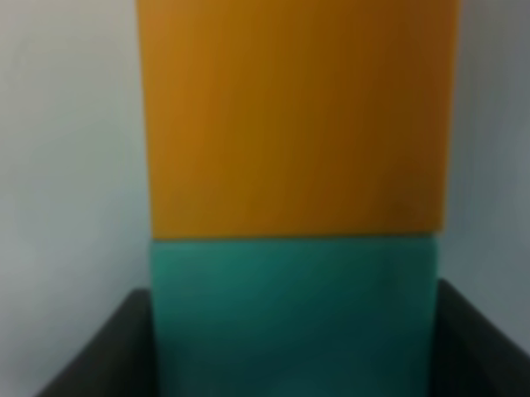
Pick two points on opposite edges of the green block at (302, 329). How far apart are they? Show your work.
Real size ≈ 4.5 cm
Edges: (154, 329), (432, 329)
Apparent size = 432 - 154 = 278 px
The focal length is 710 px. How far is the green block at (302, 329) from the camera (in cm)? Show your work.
Distance from the camera = focal length · real size / apparent size = 710 · 4.5 / 278 = 11.5 cm
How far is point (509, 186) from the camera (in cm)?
13.3
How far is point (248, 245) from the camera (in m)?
0.112
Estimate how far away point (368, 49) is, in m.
0.104
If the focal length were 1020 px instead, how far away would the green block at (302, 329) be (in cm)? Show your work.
Distance from the camera = focal length · real size / apparent size = 1020 · 4.5 / 278 = 16.5 cm
